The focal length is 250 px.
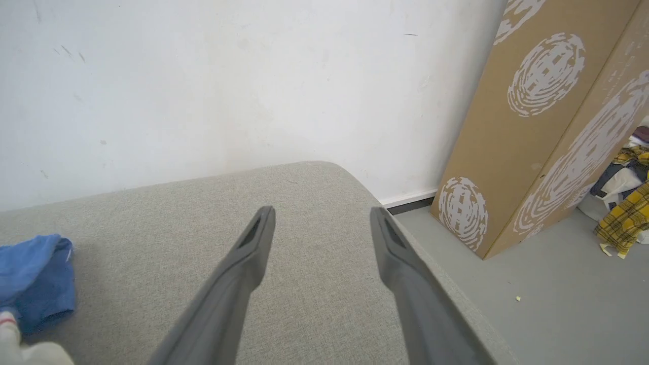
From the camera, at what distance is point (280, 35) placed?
472 mm

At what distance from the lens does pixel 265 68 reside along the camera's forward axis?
0.495 m

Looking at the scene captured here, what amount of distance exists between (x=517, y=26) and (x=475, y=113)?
21.8 cm

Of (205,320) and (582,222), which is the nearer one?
(205,320)

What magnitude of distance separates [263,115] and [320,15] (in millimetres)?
227

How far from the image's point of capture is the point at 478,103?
2.213 feet

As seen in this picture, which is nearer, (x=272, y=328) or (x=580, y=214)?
(x=272, y=328)

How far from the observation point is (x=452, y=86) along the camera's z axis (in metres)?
0.684

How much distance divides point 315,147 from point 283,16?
0.292 metres

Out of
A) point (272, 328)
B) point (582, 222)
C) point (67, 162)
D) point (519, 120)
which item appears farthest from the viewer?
point (582, 222)

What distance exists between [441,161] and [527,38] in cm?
41.1

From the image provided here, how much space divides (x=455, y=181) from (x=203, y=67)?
0.766 meters

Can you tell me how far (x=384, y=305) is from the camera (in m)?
0.255

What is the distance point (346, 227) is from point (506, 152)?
537 mm

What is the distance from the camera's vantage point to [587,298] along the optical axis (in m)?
0.637

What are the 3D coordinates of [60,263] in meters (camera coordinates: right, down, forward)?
(-0.269, 0.083, 0.247)

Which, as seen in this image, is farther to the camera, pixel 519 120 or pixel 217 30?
pixel 519 120

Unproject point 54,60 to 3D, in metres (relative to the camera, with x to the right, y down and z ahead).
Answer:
(-0.424, -0.196, 0.375)

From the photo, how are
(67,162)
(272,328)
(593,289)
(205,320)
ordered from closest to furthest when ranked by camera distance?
(205,320) < (272,328) < (67,162) < (593,289)

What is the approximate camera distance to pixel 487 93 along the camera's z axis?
0.649 metres

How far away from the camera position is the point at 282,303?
0.818 feet

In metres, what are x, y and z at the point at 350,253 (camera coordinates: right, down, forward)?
(0.036, 0.089, 0.313)

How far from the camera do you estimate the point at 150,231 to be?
31.9cm
